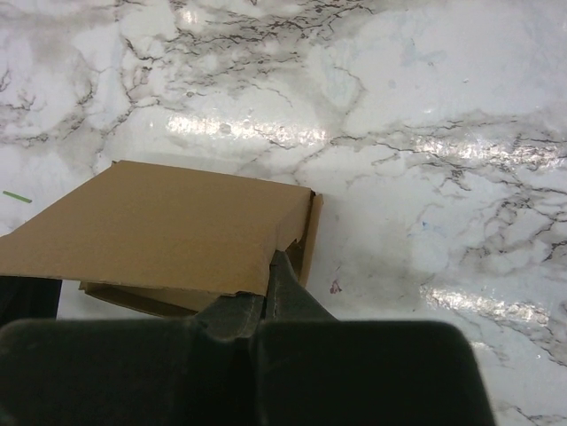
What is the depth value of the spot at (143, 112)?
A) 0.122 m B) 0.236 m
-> B) 0.236 m
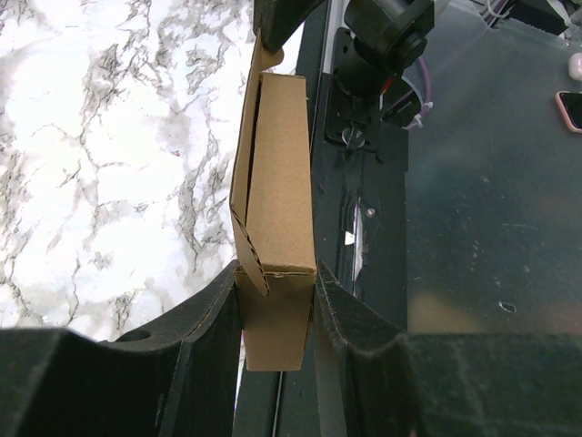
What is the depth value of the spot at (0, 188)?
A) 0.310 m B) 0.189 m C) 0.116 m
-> A) 0.310 m
